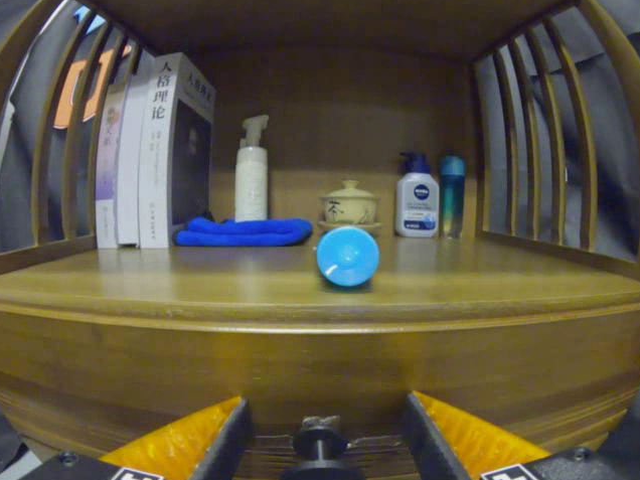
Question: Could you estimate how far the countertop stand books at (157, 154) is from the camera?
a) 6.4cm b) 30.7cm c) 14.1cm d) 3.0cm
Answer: b

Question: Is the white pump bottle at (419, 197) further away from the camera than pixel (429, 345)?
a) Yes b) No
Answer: a

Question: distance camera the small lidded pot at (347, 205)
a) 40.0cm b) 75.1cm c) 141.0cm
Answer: a

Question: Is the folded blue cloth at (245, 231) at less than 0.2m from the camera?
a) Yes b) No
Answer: b

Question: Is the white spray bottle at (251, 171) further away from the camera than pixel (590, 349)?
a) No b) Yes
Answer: b

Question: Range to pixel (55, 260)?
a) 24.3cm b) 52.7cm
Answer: a

